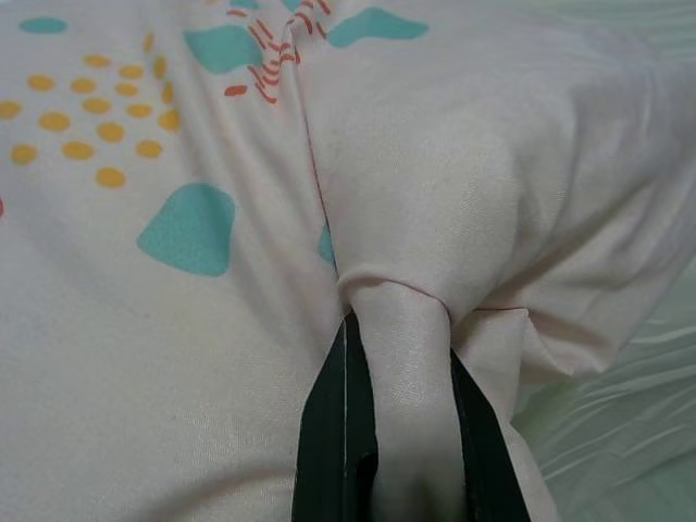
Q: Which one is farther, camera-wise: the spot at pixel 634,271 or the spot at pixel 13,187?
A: spot at pixel 634,271
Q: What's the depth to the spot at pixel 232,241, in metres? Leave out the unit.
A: 0.113
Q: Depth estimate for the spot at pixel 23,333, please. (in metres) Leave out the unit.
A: 0.089
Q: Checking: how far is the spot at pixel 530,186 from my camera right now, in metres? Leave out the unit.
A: 0.093
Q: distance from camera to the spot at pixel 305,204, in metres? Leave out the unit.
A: 0.122
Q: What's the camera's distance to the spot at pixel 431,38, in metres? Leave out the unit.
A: 0.136
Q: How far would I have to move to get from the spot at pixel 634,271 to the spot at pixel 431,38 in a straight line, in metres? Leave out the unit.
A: 0.095
